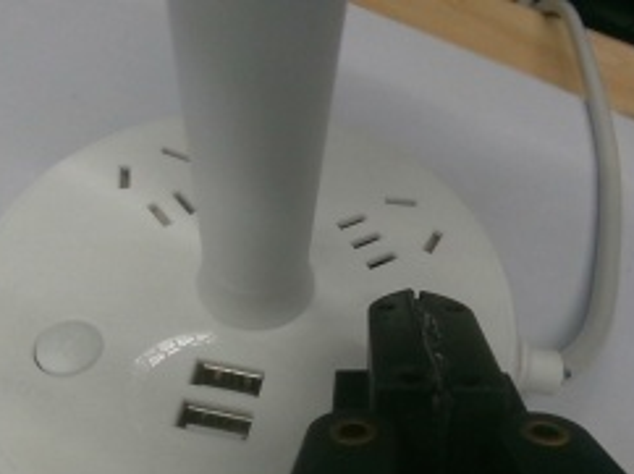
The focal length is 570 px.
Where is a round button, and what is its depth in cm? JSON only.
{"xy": [66, 344], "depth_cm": 10.7}
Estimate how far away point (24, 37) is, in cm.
19.8
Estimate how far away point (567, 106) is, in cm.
22.6
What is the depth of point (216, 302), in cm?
11.2
